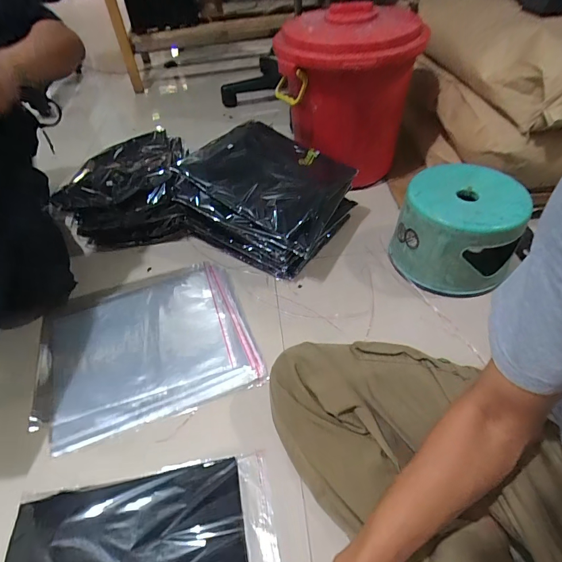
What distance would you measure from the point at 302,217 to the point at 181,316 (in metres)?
0.33

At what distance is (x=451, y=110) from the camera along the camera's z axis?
96.3 cm

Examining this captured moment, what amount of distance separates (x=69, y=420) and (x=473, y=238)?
31.32 inches

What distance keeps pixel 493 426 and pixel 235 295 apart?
0.55 metres

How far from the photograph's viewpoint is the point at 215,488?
21.25 inches

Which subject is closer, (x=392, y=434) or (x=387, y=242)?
(x=392, y=434)

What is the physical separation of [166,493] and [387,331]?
48.0 cm

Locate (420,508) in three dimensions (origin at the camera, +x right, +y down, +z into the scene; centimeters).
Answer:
(14.6, 23.8, 38.8)

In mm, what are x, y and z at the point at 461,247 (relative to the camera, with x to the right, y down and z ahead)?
(343, -64, 705)

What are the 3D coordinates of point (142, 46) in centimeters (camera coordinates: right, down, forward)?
(-70.2, -118.5, 188.0)

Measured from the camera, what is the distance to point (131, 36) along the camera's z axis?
1777 mm

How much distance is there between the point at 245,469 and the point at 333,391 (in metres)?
0.20

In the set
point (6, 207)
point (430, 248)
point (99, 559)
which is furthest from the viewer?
point (6, 207)

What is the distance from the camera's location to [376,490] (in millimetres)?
474

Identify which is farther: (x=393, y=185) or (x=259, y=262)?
(x=393, y=185)

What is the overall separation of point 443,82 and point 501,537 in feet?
3.51

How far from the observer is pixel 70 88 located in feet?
6.50

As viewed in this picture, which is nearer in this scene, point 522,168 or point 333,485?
point 333,485

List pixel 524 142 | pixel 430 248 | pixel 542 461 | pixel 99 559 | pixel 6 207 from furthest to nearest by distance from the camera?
pixel 6 207, pixel 524 142, pixel 430 248, pixel 99 559, pixel 542 461

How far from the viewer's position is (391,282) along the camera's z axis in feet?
2.69

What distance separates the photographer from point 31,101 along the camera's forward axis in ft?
5.01

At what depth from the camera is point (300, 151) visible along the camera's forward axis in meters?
0.91

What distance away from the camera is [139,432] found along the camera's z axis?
0.62 metres
